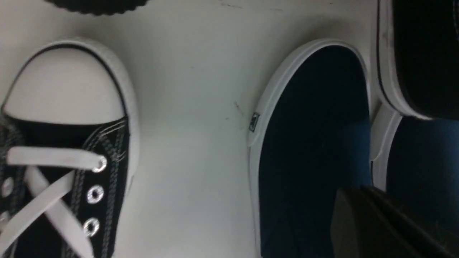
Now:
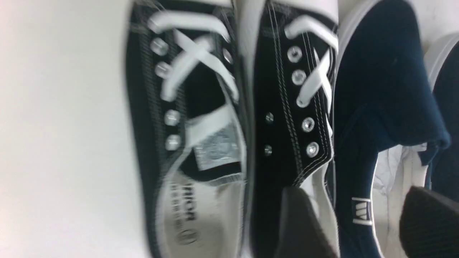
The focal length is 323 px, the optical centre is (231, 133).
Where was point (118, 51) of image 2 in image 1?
hidden
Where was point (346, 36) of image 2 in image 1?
[276, 98]
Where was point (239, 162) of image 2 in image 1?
out of view
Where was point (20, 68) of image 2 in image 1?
out of view
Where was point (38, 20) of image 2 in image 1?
out of view
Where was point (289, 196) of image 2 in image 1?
on the gripper
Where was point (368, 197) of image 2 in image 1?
out of view
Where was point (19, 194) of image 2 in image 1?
out of view
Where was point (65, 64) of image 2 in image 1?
out of view
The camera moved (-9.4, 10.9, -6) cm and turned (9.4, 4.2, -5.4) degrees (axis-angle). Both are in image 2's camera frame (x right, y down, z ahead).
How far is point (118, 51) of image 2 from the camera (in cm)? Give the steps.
Match in image 1: hidden, so can't triangulate
Depth by eye ≈ 28.7 cm
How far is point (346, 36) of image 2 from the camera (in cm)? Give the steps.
Match in image 1: (276, 98)
Lens distortion: small
Corrected for the turn = (276, 98) rotated by (-9.4, -4.2, 5.4) degrees = (253, 154)
Disparity in y = 154 - 36 = 118 px
Pixels from centre = 154 - 133 = 21 px
Depth = (focal length × move down - pixels from centre × move ahead) / disparity = (323 × 10.9 - 21 × (-6)) / 118 = (3520.7 - (-126)) / 118 = 3646.7 / 118 = 30.9 cm
